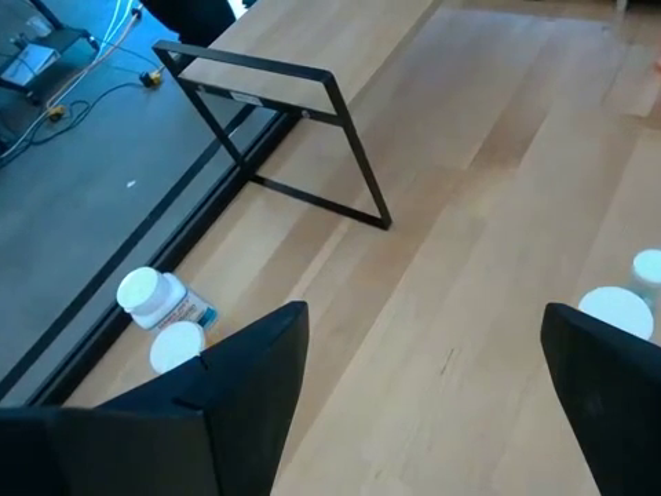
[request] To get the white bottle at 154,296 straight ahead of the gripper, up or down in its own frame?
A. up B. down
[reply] B. down
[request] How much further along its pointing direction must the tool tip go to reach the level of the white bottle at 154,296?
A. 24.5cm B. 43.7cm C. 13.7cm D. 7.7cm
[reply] A. 24.5cm
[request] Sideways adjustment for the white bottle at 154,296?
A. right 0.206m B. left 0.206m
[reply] B. left 0.206m
